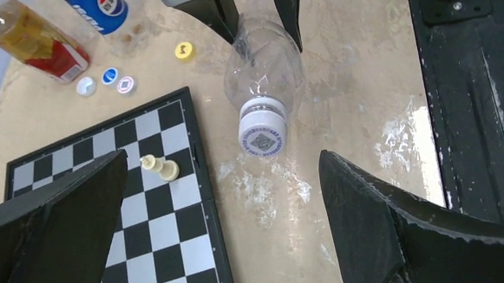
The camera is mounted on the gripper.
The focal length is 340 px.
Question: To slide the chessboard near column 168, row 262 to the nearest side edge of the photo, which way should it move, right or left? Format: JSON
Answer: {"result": "left"}

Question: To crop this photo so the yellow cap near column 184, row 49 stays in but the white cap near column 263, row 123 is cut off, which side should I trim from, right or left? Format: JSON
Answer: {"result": "right"}

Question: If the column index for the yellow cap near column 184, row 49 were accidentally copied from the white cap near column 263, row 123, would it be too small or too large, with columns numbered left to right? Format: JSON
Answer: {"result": "too large"}

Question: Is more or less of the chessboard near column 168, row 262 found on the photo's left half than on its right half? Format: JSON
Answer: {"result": "more"}

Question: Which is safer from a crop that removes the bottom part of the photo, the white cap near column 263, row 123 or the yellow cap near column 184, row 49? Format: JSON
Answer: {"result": "the yellow cap"}

